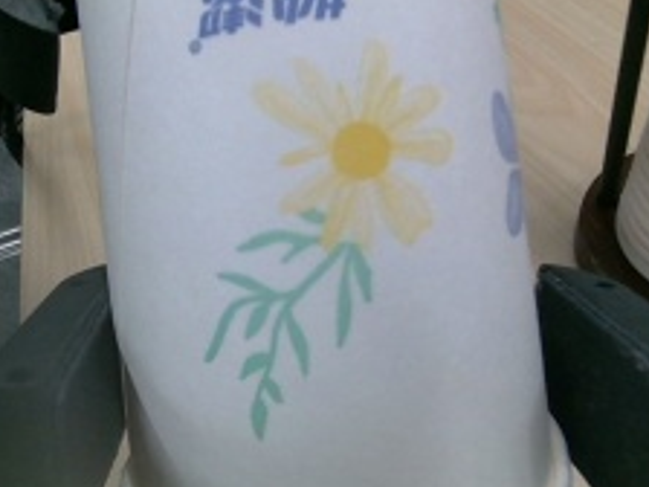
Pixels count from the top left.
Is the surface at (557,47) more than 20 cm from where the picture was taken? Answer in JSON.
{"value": true}

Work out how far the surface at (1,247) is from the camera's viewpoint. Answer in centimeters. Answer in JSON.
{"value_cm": 132.7}

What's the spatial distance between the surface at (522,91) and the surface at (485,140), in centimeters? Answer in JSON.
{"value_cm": 27.0}

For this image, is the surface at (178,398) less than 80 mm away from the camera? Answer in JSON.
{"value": true}

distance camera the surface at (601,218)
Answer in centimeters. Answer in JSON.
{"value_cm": 23.0}

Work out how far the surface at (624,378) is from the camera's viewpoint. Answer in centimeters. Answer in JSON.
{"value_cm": 6.8}

